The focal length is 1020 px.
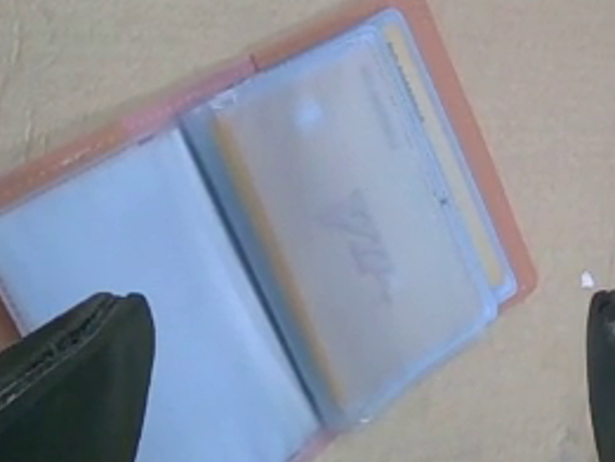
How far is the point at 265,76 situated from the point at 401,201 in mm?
52

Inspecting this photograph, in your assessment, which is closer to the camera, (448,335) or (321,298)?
(321,298)

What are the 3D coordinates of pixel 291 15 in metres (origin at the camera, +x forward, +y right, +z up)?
(0.279, -0.004, 0.060)

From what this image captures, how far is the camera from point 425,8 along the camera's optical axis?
29.2cm

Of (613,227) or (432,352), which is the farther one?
(613,227)

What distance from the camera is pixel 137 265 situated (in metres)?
0.244

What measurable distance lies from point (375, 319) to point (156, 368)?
0.209 ft

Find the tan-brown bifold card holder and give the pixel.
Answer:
[109, 276]

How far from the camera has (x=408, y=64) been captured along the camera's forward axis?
0.941 ft

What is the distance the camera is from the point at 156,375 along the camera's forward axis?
24.4cm

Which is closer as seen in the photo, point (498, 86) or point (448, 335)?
point (448, 335)

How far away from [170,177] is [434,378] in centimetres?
10.4

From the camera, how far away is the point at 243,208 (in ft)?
0.858

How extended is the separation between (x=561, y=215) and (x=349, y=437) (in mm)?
102

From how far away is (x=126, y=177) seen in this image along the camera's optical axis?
0.245 meters

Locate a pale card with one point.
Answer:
(361, 220)

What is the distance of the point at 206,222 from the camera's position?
257mm

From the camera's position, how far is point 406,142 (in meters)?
0.282

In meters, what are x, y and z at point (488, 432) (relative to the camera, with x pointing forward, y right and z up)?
(0.314, 0.057, -0.062)
